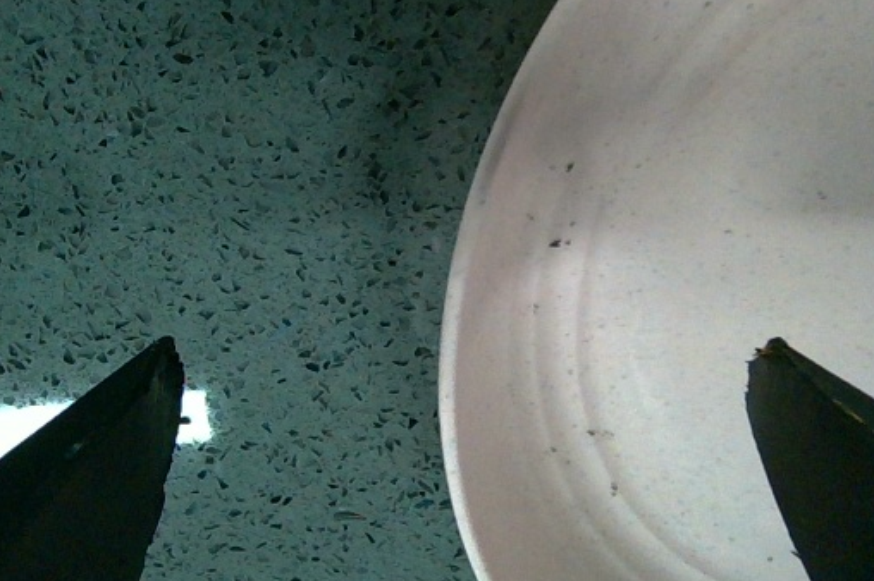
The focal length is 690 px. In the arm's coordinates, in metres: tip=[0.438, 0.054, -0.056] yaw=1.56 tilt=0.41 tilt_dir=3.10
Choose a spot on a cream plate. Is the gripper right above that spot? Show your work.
Cream plate: pixel (714, 176)
Going straight down, the gripper lands at: (459, 355)
Offset right in the image: about 0.050 m
Offset up in the image: about 0.027 m
Image right, in the arm's axes = (cos(yaw), sin(yaw)) = (cos(1.56), sin(1.56)) = (0.011, 1.000)
Image up, in the arm's axes = (-sin(yaw), cos(yaw)) = (-1.000, 0.011)
Move = offset right * image right + offset up * image up = 0.050 * (0.011, 1.000) + 0.027 * (-1.000, 0.011) = (-0.026, 0.050) m
New position = tip + move = (0.438, 0.054) + (-0.026, 0.050) = (0.412, 0.104) m
Length of the move = sqrt((-0.026)^2 + 0.050^2) = 0.056 m
Lined up (within 0.02 m)? 0.056 >= 0.02, so no
